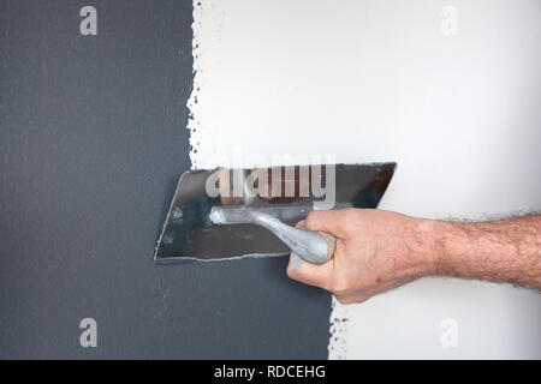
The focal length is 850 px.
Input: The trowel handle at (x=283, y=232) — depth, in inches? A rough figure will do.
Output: About 36 in.
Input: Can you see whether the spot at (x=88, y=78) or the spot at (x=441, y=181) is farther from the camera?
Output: That would be the spot at (x=441, y=181).
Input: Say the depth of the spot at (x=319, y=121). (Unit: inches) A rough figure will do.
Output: 41 in, roughly.
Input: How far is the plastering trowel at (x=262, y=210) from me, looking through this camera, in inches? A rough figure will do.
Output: I'd say 39 in.
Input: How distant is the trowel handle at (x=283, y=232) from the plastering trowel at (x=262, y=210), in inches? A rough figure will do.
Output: It's about 3 in.
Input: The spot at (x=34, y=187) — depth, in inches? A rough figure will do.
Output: It's about 35 in away.
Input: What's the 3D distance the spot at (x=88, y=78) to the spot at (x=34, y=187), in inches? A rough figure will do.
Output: Approximately 5 in.
